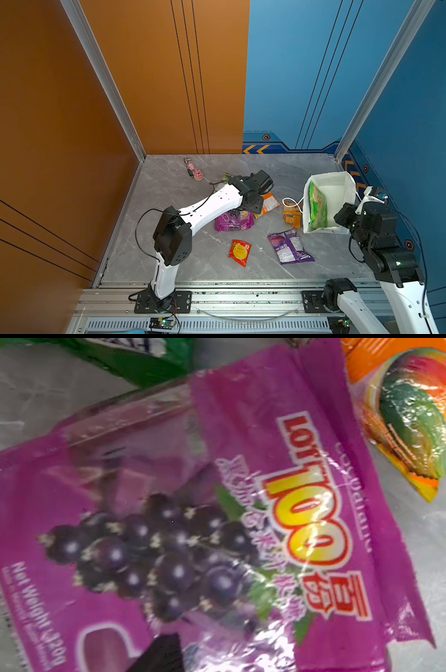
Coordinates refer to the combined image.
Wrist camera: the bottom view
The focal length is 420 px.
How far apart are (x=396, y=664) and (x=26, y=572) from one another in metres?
0.179

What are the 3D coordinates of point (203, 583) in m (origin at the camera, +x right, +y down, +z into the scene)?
(-0.005, 0.028, 0.187)

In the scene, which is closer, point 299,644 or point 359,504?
point 359,504

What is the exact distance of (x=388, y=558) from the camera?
170mm

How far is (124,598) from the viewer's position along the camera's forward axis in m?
0.195

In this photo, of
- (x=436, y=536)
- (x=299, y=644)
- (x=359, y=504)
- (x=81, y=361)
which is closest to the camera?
(x=359, y=504)

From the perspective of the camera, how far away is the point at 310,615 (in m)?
0.181

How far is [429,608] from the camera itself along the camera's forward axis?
219 millimetres

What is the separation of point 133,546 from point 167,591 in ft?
0.072

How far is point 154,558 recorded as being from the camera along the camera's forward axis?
0.189 meters

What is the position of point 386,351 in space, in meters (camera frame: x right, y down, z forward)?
(0.068, -0.060, 0.163)

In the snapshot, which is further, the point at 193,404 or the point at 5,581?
the point at 5,581

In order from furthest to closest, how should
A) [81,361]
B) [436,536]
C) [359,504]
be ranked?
[81,361], [436,536], [359,504]

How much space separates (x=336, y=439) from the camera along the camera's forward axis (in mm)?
161

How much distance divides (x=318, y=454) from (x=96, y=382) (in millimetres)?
139

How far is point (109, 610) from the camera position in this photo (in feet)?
0.648

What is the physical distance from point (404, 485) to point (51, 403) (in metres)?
0.192

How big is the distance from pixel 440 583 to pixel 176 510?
0.141 m

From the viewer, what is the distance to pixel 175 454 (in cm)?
17.3

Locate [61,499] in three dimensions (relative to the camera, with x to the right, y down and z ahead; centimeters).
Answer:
(-5.9, -0.5, 18.7)

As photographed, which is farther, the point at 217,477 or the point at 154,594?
the point at 154,594

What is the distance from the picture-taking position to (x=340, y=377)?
0.160m

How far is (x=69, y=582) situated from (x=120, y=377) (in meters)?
0.100
